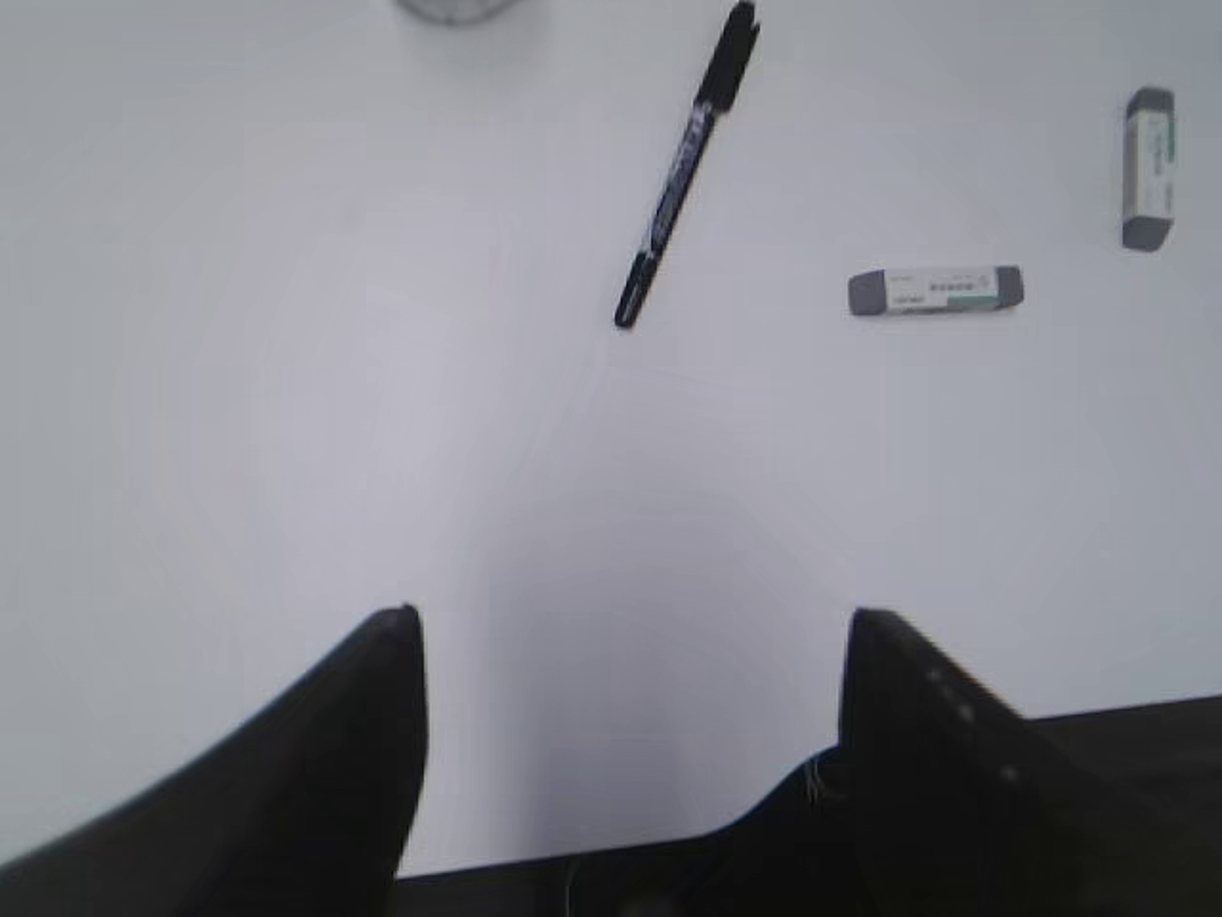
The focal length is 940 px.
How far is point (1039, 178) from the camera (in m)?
0.38
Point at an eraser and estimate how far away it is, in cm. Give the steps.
Location: (923, 291)
Edge pixels: (850, 294), (1022, 286)
Size in pixels = sqrt((1022 - 850)^2 + (294 - 286)^2) = 172 px
Actual size: about 6.6 cm
Depth = focal length * actual size / size in pixels = 940 * 6.6 / 172 = 36.1 cm
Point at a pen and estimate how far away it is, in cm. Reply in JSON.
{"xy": [718, 86], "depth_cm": 36.7}
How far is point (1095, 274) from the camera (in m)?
0.38
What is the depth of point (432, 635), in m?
0.33
